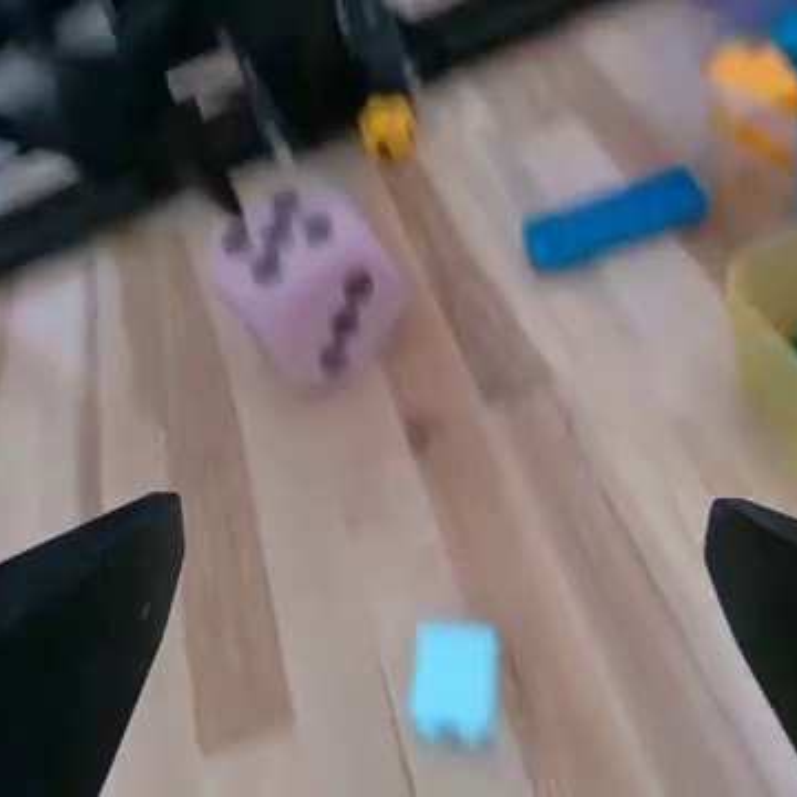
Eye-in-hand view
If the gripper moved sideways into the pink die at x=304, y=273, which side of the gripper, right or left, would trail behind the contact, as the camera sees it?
right
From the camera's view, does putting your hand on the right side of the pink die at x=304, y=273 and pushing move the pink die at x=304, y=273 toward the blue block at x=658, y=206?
no
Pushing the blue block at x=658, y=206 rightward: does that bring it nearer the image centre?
no
